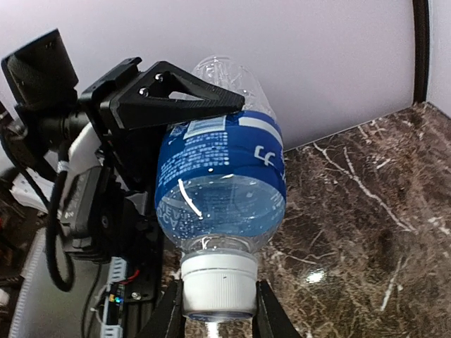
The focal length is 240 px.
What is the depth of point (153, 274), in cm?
39.1
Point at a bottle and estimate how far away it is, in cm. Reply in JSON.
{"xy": [221, 189], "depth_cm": 10.3}
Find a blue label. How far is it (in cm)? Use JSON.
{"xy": [240, 144], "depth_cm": 11.5}
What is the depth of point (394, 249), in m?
0.274
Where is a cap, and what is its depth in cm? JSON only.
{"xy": [220, 279], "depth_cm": 8.1}
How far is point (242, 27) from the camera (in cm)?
38.5
